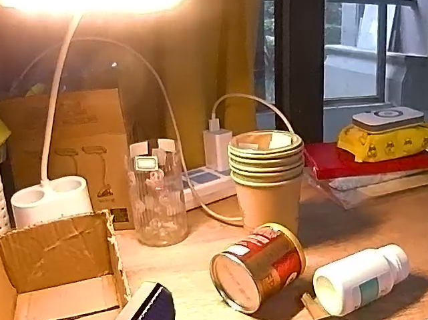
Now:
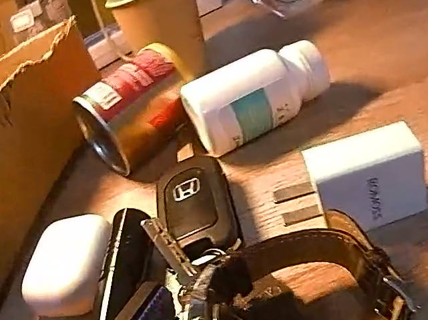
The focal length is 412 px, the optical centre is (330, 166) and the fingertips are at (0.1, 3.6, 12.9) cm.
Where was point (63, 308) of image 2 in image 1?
out of view
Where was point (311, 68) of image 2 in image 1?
[401, 266]
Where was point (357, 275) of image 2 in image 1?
out of view
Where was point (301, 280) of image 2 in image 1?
out of view
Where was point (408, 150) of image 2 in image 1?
out of view
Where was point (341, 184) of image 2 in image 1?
out of view
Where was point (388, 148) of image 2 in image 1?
out of view
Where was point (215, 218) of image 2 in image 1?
out of view
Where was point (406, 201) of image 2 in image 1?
out of view
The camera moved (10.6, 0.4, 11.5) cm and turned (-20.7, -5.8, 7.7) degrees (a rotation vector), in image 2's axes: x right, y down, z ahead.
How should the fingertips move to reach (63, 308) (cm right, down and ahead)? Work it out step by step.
Same point in image 1: out of view, so can't triangulate
Estimated depth ~ 13.8 cm
Right of the camera ~ -11.2 cm
Down from the camera ~ 5.9 cm
From the fingertips = (right, down, depth) - fingertips = (-11.2, 5.9, 13.8) - (0.1, 3.6, 12.9) = (-11.3, 2.3, 0.9) cm
If I closed now, would that point be between the fingertips? no
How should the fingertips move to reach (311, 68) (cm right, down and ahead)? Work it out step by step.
Same point in image 1: (401, 266)
Lens distortion: small
With the camera's turn undone = (401, 266) rotated by (20.7, 5.8, -7.7) degrees = (446, 103)
Shift in x = 446 - 311 = 135 px
Pixels from centre = 446 - 330 = 116 px
Depth = (focal length * move right - pixels from centre * move ahead) / shift = (412 * 10.6 - 116 * 11.5) / 135 = (4367.2 - 1334) / 135 = 3033.2 / 135 = 22.5 cm
Right of the camera ~ -1.1 cm
Down from the camera ~ -5.5 cm
From the fingertips = (right, down, depth) - fingertips = (-1.1, -5.5, 22.5) - (0.1, 3.6, 12.9) = (-1.2, -9.1, 9.6) cm
If I closed now, would that point be between the fingertips? no
